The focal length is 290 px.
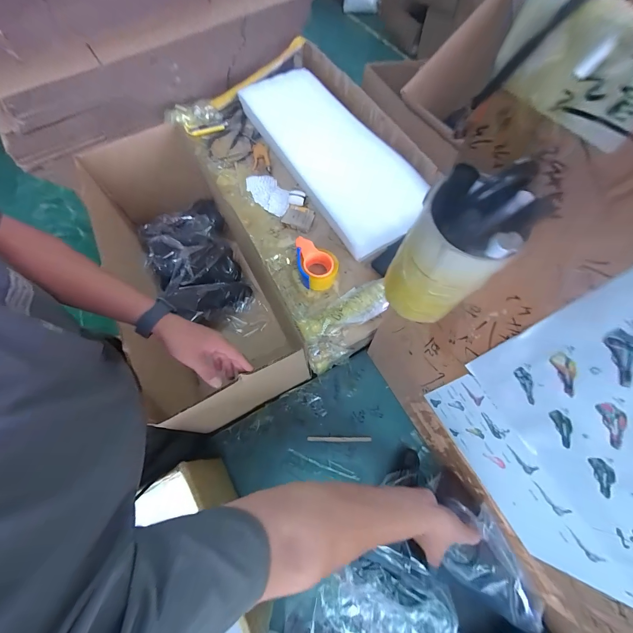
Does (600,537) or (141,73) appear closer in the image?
(600,537)

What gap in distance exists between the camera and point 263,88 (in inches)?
40.67

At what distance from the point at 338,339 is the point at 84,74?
3.848ft

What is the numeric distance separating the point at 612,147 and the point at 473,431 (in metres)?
0.421

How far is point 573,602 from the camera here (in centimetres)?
43.6

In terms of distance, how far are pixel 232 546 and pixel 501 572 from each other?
1.814ft

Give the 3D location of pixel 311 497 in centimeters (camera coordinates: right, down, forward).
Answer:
(-0.6, 22.7, 36.8)

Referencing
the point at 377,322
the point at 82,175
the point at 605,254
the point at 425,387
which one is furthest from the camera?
the point at 82,175

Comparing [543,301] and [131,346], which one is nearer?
[543,301]

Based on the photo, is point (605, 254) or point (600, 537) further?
point (600, 537)

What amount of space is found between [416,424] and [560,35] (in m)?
0.702

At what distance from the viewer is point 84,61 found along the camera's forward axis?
0.926m

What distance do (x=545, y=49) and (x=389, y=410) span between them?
69.9 centimetres

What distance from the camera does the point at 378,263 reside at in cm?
80.1

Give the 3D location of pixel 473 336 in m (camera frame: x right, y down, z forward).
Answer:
(0.195, 0.024, 0.364)

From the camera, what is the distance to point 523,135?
21.4cm

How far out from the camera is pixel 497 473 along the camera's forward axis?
465 millimetres

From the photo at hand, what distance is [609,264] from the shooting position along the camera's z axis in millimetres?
201

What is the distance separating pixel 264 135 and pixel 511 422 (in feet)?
3.672

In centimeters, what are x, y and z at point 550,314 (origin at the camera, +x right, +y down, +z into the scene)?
(20.3, -0.2, 25.4)

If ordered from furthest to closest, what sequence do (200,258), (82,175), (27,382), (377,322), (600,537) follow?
(82,175)
(200,258)
(377,322)
(600,537)
(27,382)

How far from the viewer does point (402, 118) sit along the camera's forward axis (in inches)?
36.32

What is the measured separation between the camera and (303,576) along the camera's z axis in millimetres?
308
